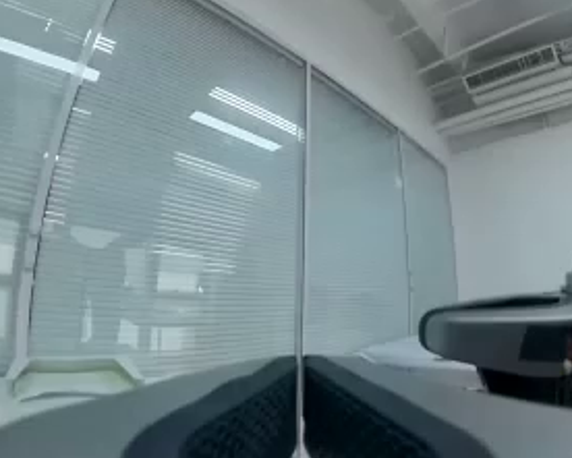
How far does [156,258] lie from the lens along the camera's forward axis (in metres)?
0.932

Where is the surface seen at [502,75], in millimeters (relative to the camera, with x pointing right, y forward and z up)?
(1857, 2136, 1294)

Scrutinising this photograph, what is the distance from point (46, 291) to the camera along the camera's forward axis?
0.726 meters

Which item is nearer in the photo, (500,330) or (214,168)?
(500,330)

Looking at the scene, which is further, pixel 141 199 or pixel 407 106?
pixel 407 106

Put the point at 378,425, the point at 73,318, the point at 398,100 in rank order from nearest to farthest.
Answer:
the point at 378,425
the point at 73,318
the point at 398,100

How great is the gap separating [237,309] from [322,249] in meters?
0.458

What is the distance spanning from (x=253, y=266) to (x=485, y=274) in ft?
6.723

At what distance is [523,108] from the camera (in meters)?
2.052

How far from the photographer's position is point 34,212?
0.717m

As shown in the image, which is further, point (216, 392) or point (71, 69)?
point (71, 69)

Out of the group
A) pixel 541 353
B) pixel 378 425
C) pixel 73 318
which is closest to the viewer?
pixel 378 425

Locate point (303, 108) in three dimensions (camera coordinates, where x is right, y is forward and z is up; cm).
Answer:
(8.0, 138.6, 56.1)

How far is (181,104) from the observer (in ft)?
3.312

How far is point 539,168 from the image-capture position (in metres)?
2.083

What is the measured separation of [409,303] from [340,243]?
686 millimetres

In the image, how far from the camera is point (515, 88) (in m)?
2.066

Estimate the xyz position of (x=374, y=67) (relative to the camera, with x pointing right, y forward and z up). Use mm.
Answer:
(578, 1847, 1065)

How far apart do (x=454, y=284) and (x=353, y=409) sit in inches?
100.55

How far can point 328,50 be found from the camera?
5.103 feet

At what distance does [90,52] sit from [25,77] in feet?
0.704

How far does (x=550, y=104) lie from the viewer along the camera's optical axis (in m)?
1.939

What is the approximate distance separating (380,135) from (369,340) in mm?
1156
